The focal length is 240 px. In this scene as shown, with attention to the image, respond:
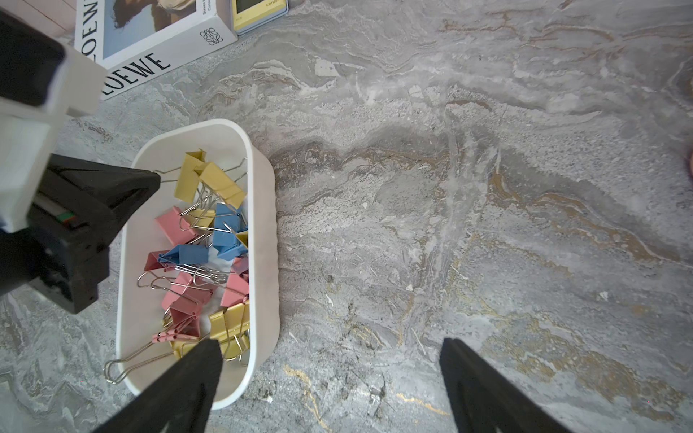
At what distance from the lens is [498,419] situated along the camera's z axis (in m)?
0.07

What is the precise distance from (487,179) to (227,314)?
0.29m

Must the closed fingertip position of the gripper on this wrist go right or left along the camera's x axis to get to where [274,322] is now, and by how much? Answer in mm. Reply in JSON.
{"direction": "left", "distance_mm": 59}

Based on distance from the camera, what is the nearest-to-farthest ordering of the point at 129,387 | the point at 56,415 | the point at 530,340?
the point at 530,340 < the point at 129,387 < the point at 56,415

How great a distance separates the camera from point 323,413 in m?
0.24

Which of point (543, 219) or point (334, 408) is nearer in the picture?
point (543, 219)

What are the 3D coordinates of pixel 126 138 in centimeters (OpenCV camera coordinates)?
(-32.3, -10.9, 38.0)

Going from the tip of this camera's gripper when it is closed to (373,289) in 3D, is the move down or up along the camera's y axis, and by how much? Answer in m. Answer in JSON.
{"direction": "down", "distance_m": 0.020}

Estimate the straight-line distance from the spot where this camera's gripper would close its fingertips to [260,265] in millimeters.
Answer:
141

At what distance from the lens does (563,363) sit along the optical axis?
19.3 cm

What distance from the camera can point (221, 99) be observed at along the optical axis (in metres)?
0.33

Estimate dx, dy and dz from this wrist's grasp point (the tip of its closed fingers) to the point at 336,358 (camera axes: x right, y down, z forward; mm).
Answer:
(3, 85, 149)

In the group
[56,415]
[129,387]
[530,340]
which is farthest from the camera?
[56,415]

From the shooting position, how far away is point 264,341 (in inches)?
8.56

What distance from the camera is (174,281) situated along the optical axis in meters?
0.28

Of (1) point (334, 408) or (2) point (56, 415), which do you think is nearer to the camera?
(1) point (334, 408)

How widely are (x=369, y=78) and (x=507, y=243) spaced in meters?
0.21

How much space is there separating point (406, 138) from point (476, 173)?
7.4 centimetres

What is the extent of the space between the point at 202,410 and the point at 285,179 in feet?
0.75

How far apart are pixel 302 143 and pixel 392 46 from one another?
0.14 meters

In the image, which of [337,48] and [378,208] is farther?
[337,48]

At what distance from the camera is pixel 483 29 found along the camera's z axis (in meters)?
0.24

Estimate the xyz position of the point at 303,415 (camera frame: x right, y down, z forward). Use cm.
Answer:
(-2.9, 19.2, 24.6)

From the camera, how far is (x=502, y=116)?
22.9 cm

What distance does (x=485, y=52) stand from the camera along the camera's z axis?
0.24m

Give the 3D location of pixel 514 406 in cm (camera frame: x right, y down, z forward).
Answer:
(4.7, 4.6, 6.2)
